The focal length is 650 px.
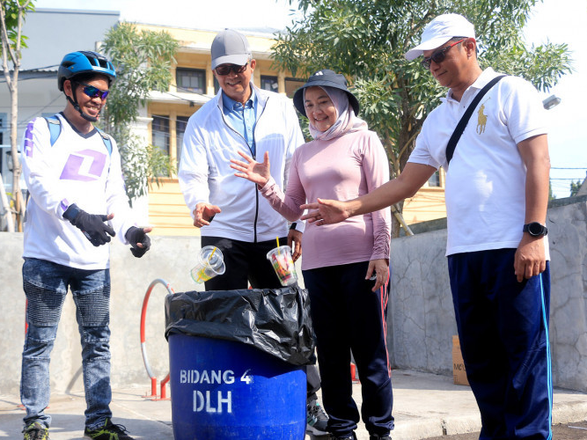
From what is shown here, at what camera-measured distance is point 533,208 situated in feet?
8.40

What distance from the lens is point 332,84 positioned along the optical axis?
140 inches

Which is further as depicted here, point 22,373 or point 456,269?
point 22,373

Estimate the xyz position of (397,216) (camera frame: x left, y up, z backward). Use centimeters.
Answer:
(-178, 7, -1121)

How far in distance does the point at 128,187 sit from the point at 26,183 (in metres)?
13.3

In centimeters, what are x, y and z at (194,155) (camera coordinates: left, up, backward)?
(58, 37, -377)

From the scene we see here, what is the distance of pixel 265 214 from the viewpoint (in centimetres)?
377

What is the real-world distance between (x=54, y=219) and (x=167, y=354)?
300 cm

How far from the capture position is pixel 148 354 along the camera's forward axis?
6287 mm

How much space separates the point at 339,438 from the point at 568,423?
1.89 metres

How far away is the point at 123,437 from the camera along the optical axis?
3661 millimetres

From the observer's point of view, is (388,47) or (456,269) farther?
(388,47)

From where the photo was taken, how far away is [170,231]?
22375 mm

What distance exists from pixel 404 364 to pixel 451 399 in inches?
82.1

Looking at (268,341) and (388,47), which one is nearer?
(268,341)

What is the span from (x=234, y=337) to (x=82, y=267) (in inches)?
47.2

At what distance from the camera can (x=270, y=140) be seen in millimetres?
3884

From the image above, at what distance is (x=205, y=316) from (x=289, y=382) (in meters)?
0.51

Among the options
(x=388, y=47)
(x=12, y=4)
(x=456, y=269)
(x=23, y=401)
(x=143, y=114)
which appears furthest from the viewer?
(x=143, y=114)

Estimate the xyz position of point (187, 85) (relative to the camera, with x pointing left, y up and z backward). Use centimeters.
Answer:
(387, 492, -2388)

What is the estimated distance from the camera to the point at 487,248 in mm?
2660

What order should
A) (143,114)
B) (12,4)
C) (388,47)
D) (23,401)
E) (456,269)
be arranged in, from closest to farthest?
(456,269) → (23,401) → (12,4) → (388,47) → (143,114)

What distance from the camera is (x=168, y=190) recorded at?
22546 millimetres
